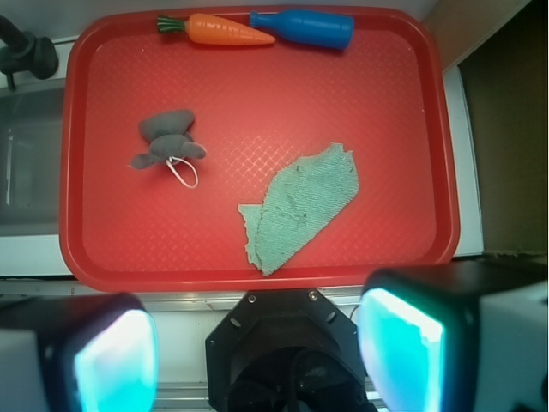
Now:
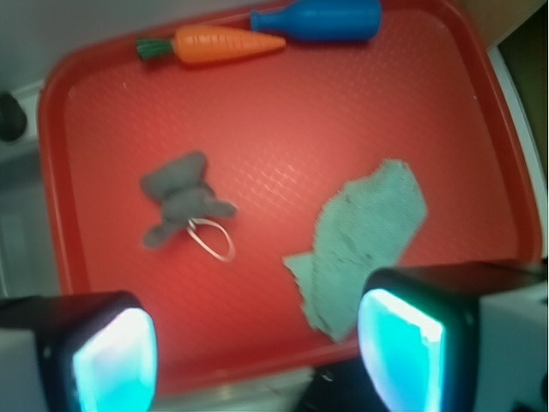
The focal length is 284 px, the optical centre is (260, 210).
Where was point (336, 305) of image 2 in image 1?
[272, 249]
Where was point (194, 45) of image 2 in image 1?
[201, 29]
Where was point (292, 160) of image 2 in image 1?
[261, 132]
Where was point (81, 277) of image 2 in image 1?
[78, 191]
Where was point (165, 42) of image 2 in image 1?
[179, 23]
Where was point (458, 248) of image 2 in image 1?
[381, 226]
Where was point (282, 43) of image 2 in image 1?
[272, 40]
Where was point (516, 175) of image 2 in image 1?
[444, 177]
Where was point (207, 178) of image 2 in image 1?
[191, 132]
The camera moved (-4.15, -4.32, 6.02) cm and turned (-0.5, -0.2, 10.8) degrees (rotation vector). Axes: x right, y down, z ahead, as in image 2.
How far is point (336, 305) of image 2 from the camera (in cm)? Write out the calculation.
Match in image 1: (272, 249)
Lens distortion: small
With the camera's turn undone = (272, 249) rotated by (0.5, 0.2, -10.8) degrees = (280, 243)
Parallax in y = 243 − 305 = -62 px
Pixels from centre = 243 − 210 = 33 px
Depth = (focal length × move down − pixels from centre × move ahead) ÷ parallax = (284 × (-4.32) − 33 × 6.02) ÷ (-62) = (-1226.88 − 198.66) ÷ (-62) = -1425.54 ÷ (-62) = 23.0 cm
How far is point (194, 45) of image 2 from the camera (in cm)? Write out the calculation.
Match in image 1: (201, 29)
Lens distortion: too large to triangulate
Depth by eye ≈ 23.7 cm
